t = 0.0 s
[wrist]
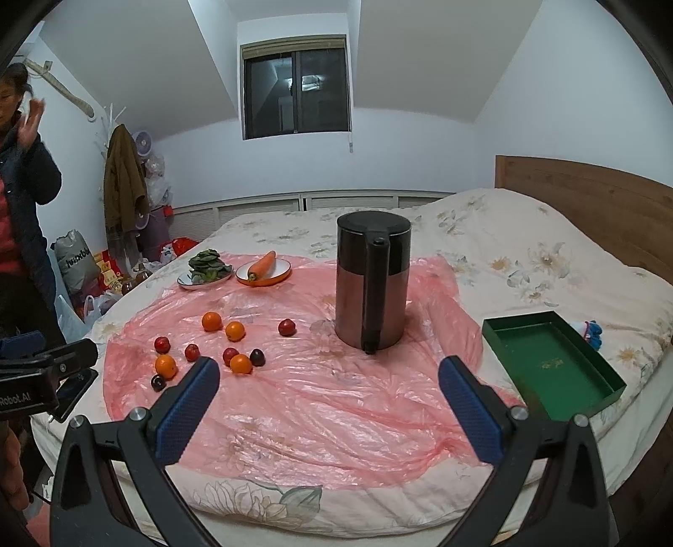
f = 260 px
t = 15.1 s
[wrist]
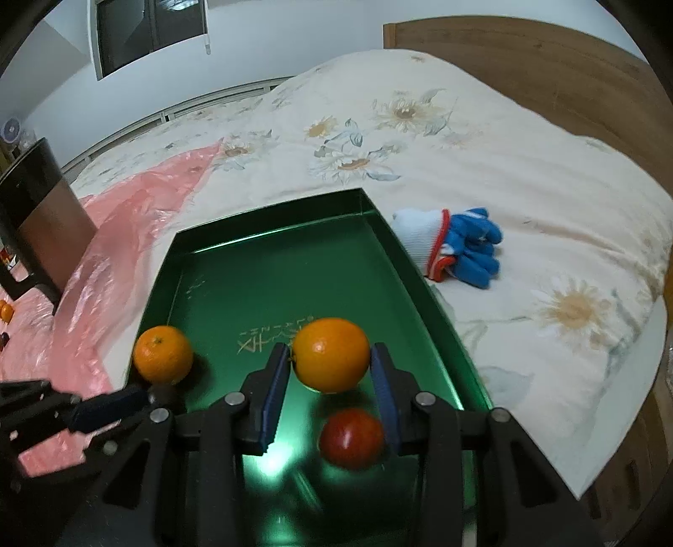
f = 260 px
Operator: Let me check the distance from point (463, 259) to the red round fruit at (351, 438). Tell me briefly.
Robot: I'd say 6.6 inches.
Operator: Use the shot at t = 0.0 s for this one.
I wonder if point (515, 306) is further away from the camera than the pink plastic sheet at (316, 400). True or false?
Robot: true
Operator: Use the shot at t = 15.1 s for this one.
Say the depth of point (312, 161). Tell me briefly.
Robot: About 15.8 inches.
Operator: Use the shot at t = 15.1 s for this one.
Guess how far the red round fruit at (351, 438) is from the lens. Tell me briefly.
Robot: Somewhere near 4.2 inches.
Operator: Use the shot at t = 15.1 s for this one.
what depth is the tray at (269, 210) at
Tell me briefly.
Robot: 10.6 inches from the camera.
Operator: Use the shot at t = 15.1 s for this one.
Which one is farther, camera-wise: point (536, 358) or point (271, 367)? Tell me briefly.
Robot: The farther one is point (536, 358).
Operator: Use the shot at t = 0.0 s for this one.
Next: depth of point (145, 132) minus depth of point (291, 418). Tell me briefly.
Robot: Just about 49.6 inches.
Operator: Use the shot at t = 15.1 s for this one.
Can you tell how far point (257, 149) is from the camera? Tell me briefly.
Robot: The camera is 19.0 inches from point (257, 149).
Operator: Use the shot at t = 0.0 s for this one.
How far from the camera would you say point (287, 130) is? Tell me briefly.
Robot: That's 77.9 inches.
